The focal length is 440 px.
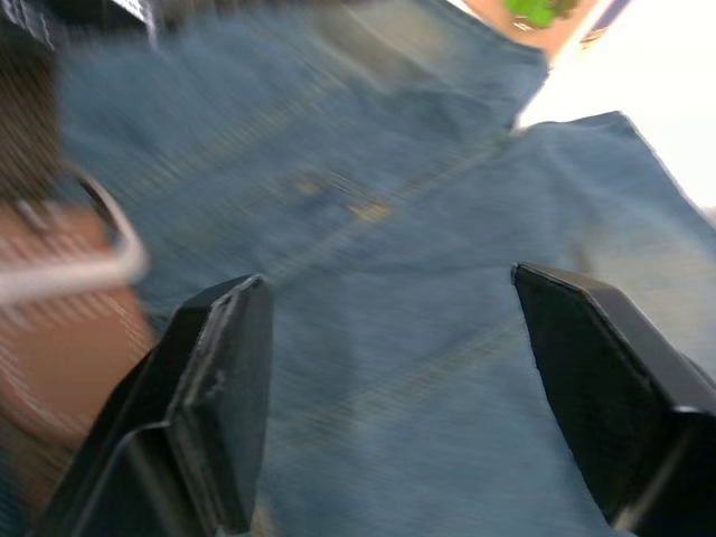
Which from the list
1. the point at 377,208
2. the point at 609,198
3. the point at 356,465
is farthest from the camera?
the point at 609,198

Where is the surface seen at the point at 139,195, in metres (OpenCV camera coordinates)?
(-0.099, -0.030, 0.198)

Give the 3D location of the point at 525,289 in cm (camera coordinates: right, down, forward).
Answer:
(3.9, 0.6, 10.1)

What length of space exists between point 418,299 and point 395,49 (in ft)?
0.666

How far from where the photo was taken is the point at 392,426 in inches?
6.81

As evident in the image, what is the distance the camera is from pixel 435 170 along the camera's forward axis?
243mm

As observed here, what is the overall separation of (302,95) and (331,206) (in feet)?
0.274

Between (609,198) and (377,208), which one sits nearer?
(377,208)

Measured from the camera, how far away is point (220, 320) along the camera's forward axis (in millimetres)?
72

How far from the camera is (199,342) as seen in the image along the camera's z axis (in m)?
0.067

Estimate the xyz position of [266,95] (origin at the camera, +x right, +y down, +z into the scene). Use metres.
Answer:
(-0.051, -0.094, 0.248)

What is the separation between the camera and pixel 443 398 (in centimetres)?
18.2

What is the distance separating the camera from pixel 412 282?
0.666 ft

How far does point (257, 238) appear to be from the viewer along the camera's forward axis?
0.656 feet

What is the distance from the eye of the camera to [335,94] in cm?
26.4

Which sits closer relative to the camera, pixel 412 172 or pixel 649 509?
pixel 649 509

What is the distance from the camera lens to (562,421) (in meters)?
0.081

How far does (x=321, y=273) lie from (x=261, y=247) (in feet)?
0.097

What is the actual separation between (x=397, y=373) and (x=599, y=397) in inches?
4.68

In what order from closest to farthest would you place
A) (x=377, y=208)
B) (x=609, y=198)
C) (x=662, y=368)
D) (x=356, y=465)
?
(x=662, y=368)
(x=356, y=465)
(x=377, y=208)
(x=609, y=198)

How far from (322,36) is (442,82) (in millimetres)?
87

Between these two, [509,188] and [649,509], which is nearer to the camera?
[649,509]

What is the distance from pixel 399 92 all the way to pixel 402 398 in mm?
193
